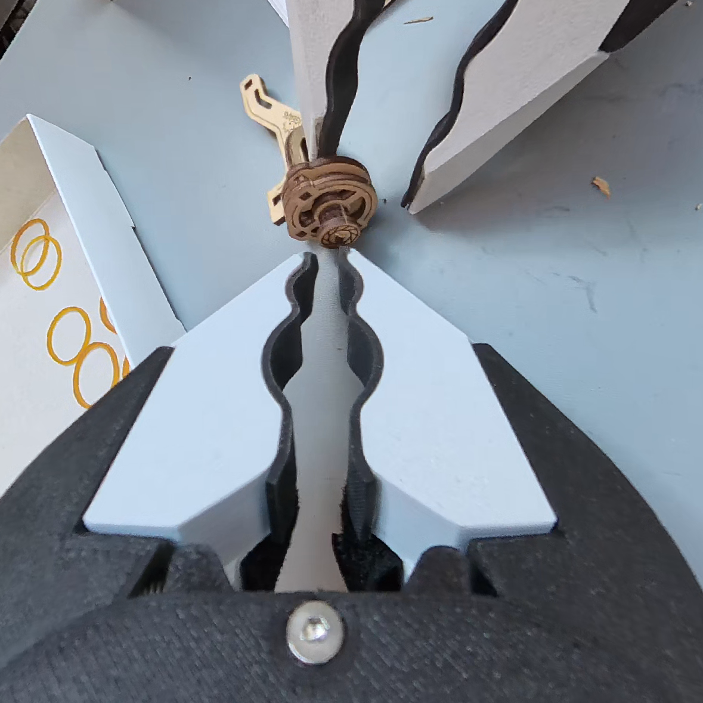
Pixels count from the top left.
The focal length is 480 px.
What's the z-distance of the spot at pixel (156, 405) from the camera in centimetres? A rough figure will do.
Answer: ~8 cm.
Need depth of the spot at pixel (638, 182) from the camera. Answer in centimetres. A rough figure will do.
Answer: ~13 cm.
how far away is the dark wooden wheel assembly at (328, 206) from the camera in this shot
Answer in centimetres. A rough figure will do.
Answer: ~14 cm.
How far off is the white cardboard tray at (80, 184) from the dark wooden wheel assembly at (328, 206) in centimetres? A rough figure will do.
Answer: ~12 cm.
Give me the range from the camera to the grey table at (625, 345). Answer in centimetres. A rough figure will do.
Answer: ~13 cm.
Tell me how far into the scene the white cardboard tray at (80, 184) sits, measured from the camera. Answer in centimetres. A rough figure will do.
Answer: ~19 cm.
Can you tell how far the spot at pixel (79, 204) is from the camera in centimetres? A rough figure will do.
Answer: ~18 cm.
